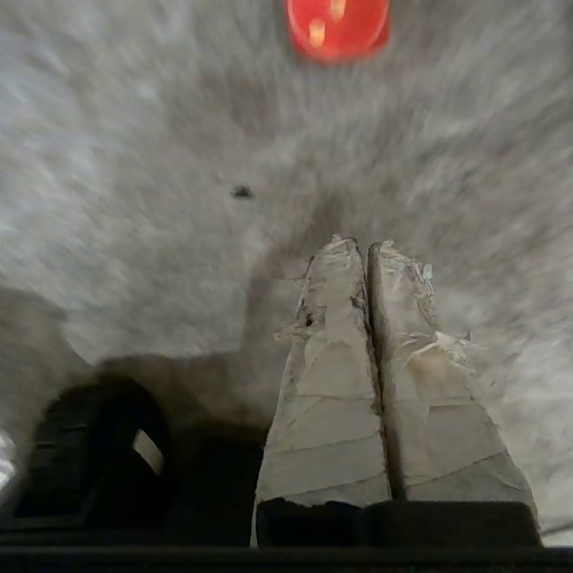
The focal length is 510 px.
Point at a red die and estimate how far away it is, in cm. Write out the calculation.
Location: (338, 25)
Edge pixels: (290, 32), (389, 32)
Apparent size = 389 - 290 = 99 px
True size ≈ 4.8 cm
Distance from the camera = focal length · true size / apparent size = 510 · 4.8 / 99 = 24.7 cm
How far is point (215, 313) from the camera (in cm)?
43.7
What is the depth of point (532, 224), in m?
0.353
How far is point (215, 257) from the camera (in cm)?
39.8
